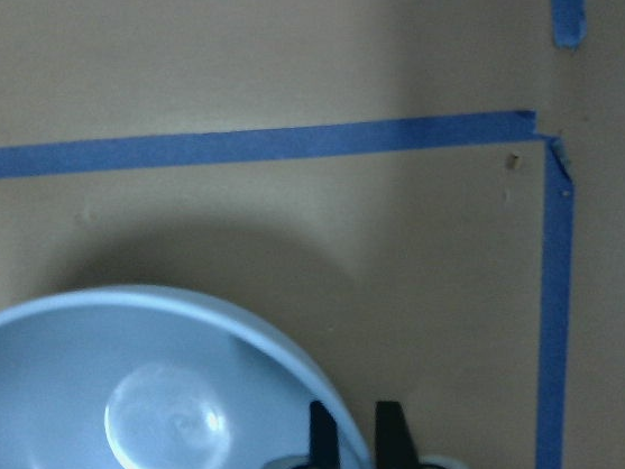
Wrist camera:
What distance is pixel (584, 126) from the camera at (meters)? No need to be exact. Roughly 0.16 m
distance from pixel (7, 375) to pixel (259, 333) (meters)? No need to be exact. Roughly 0.08 m
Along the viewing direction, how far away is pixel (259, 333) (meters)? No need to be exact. Roughly 0.16 m
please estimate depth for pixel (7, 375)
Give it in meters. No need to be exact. Roughly 0.17 m
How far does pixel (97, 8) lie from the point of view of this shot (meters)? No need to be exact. Roughly 0.16 m
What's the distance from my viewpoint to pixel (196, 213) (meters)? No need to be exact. Roughly 0.17 m
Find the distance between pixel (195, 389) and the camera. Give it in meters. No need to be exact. Roughly 0.18 m
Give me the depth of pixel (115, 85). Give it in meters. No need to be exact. Roughly 0.17 m
